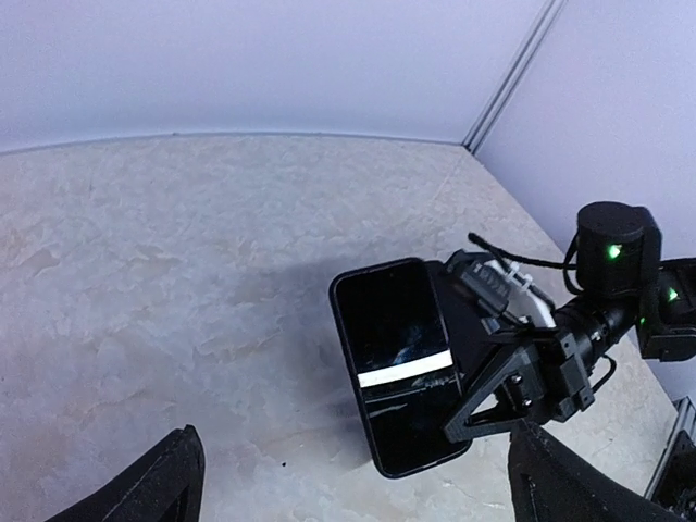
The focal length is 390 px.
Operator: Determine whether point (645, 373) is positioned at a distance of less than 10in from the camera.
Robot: no
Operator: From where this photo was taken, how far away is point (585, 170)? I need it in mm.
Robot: 648mm
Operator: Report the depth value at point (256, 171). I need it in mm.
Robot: 476mm
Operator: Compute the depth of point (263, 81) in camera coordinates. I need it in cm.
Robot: 50.5cm
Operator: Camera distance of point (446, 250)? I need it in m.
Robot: 0.505m
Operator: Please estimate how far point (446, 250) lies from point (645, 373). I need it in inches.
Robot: 16.8in
